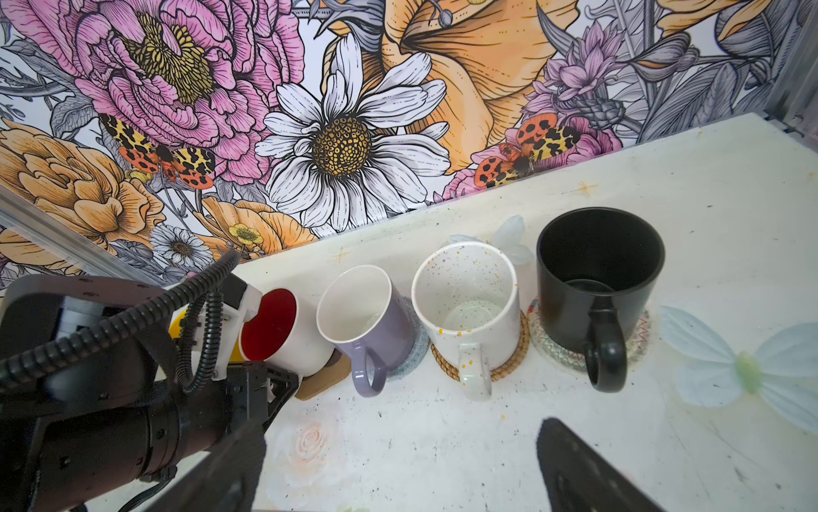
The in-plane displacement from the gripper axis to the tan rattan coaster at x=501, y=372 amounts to 0.102 m right and 0.124 m down.
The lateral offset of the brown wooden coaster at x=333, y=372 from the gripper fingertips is 0.080 m left.
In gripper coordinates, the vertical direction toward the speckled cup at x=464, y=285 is down.
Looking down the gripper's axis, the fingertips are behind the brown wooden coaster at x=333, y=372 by 0.206 m.
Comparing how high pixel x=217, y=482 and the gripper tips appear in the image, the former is lower.
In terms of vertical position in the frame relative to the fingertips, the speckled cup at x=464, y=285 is further up.
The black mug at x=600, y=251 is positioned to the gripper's right.
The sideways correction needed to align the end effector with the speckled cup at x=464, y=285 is 0.073 m right.
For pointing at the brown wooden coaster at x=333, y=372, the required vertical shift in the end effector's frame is down.
